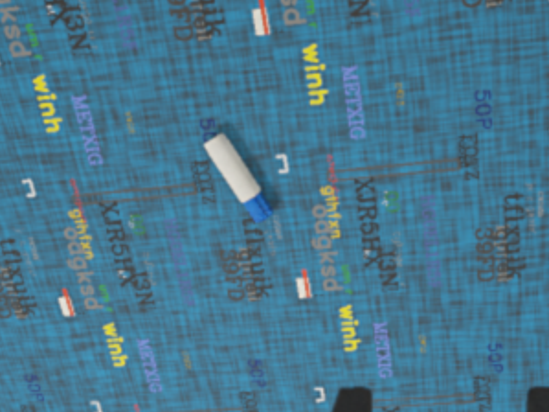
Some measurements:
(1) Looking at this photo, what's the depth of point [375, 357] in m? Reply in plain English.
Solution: Approximately 0.434 m.
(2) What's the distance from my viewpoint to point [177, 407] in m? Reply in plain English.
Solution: I'd say 0.474 m.
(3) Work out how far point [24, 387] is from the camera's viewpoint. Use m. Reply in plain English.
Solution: 0.493 m.
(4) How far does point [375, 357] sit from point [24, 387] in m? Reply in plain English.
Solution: That's roughly 0.248 m.
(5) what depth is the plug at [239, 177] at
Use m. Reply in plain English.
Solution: It's 0.403 m away.
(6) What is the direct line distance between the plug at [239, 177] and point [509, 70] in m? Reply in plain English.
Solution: Roughly 0.164 m.
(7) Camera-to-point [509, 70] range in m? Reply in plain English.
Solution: Looks like 0.367 m.
